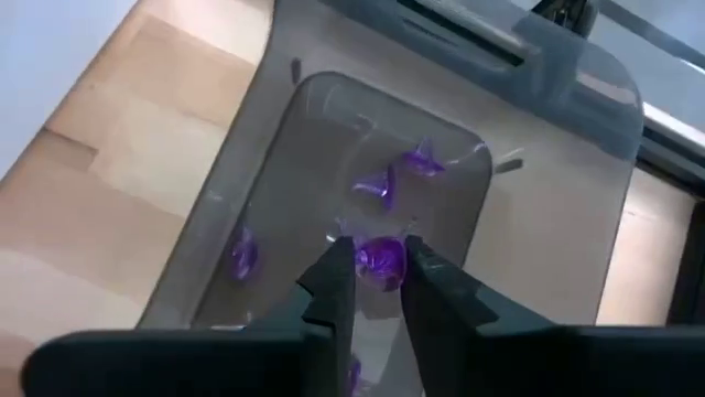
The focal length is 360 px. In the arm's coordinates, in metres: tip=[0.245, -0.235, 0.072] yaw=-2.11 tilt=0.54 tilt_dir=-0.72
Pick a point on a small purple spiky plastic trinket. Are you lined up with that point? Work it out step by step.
Small purple spiky plastic trinket: pixel (416, 159)
Going straight down, the gripper lands at: (356, 256)
Gap right in the image ~ 0.033 m
Gap up in the image ~ 0.051 m
Image right, in the arm's axes = (cos(yaw), sin(yaw)) = (cos(-2.11), sin(-2.11)) = (-0.513, -0.858)
Image up, in the arm's axes = (-sin(yaw), cos(yaw)) = (0.858, -0.513)
Move = gap right * image right + gap up * image up = 0.033 * (-0.513, -0.858) + 0.051 * (0.858, -0.513) = (0.027, -0.054) m
New position = tip + move = (0.245, -0.235) + (0.027, -0.054) = (0.272, -0.289) m
Length of the move = sqrt(0.027**2 + (-0.054)**2) = 0.060 m
Lined up (within 0.02 m)? 0.060 >= 0.02, so no
